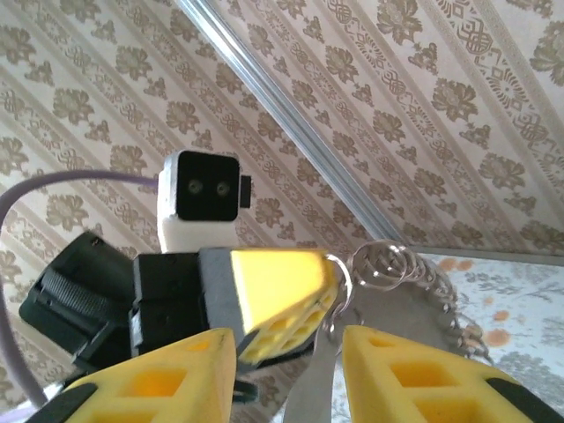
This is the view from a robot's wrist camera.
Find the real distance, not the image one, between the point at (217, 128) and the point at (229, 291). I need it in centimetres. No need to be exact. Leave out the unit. 64
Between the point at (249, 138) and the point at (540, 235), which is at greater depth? point at (249, 138)
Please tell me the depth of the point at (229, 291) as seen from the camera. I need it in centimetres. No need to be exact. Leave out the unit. 15
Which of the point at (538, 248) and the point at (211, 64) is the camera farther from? point at (211, 64)
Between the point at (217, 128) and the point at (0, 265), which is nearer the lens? point at (0, 265)
